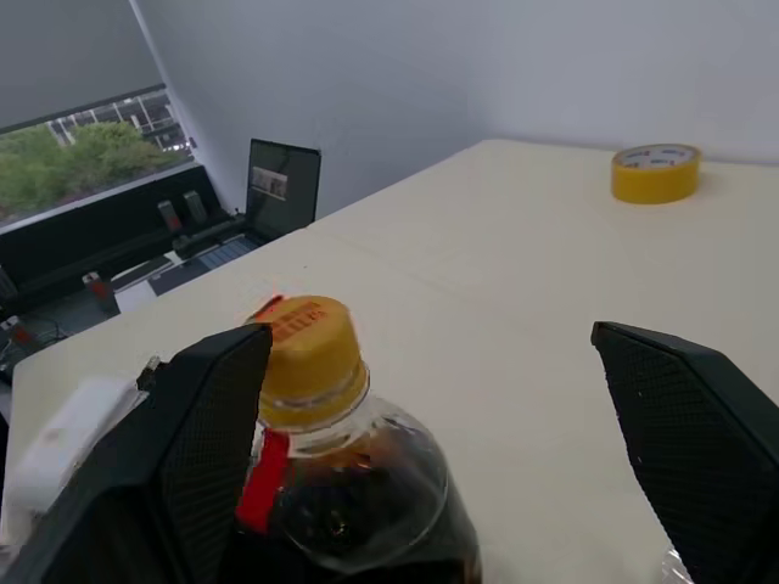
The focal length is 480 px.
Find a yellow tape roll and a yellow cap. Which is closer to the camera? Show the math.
Yellow tape roll: at (659, 173), depth ≈ 50.9 cm
Yellow cap: at (314, 376), depth ≈ 10.2 cm
Comparison: 10.2 < 50.9
Closer: yellow cap
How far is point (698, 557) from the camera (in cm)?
7.1
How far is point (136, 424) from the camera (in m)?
0.062
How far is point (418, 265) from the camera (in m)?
0.533
